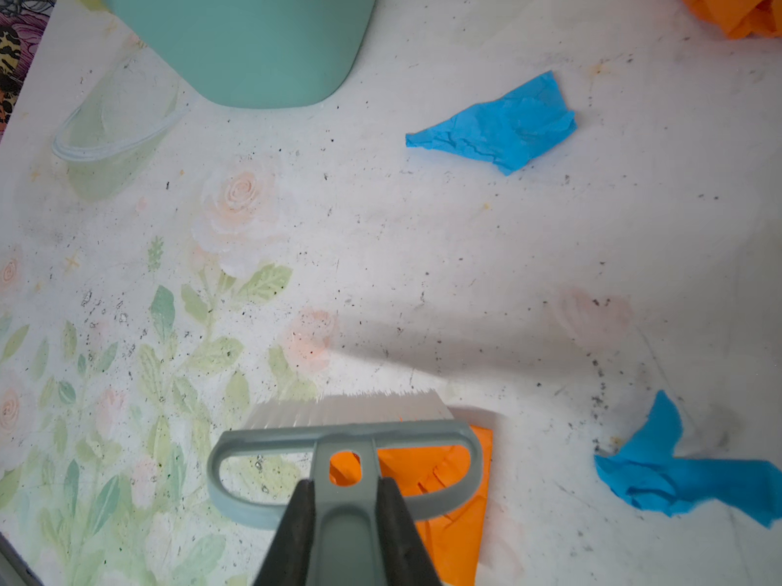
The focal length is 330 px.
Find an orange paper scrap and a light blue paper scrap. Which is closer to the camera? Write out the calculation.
Orange paper scrap: pixel (422, 469), depth ≈ 18.9 cm
Light blue paper scrap: pixel (507, 131), depth ≈ 21.1 cm
Compare the depths: 18.9 < 21.1
Closer: orange paper scrap
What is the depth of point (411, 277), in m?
0.23
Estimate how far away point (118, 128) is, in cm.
40.2
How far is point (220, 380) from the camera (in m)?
0.27
